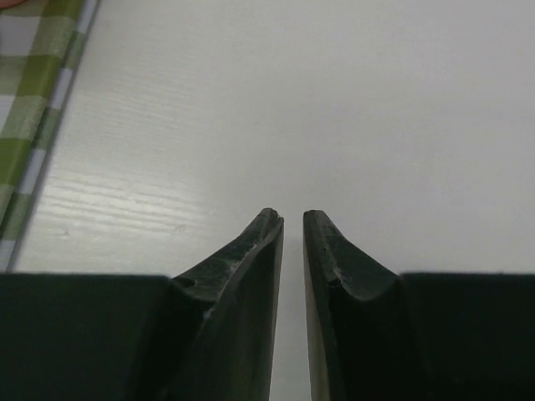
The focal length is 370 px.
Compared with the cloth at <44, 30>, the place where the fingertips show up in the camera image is lower.
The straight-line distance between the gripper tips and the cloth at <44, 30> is 178 mm.
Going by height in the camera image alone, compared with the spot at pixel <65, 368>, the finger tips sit higher.
